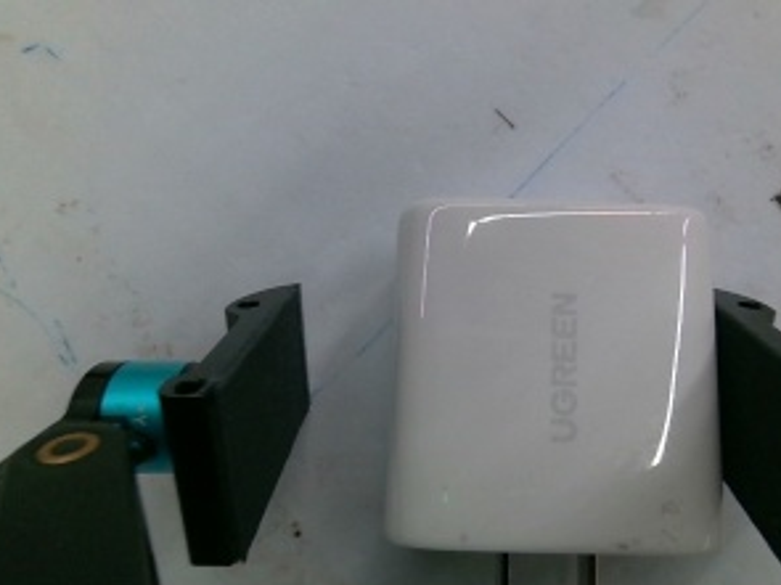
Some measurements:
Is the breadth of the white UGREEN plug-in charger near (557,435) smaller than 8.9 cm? yes
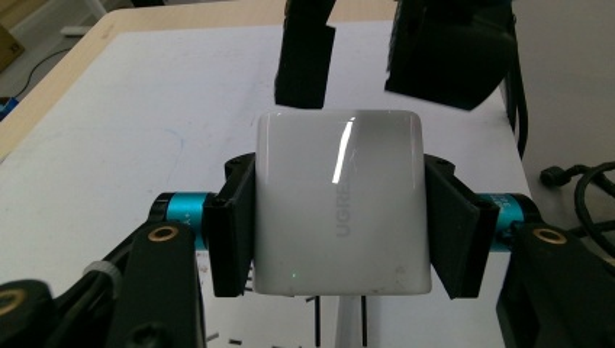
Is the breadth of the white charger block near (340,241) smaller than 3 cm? no
